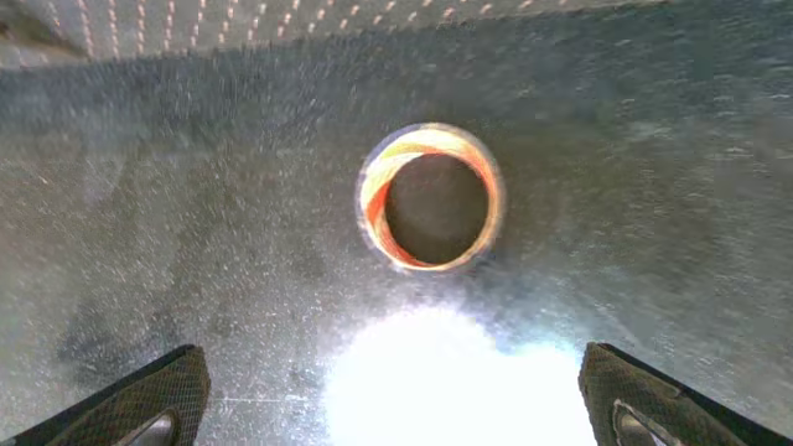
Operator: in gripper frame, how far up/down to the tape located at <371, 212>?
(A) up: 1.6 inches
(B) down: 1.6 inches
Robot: B
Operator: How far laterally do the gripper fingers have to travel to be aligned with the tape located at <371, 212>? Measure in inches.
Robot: left: 0.7 inches
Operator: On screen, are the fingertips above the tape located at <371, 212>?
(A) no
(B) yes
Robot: A
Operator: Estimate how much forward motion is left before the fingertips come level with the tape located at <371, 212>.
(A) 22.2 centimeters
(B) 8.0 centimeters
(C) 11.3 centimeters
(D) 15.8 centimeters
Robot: D
